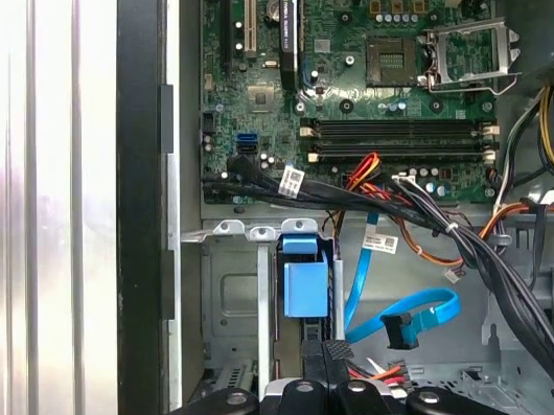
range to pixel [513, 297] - 23.9 centimetres
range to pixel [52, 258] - 36.8 centimetres
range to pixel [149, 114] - 18.8 centimetres
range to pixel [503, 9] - 33.1 centimetres
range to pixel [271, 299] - 20.9 centimetres
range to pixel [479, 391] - 31.6 centimetres
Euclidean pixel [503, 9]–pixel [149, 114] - 30.9 centimetres
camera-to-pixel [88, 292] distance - 36.7 centimetres
